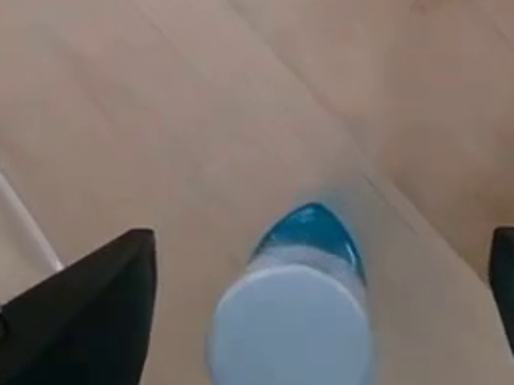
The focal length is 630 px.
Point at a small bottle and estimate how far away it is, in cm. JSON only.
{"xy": [289, 350], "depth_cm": 8.2}
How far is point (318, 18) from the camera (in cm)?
17.3
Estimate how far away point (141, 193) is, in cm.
17.6
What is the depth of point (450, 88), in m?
0.170
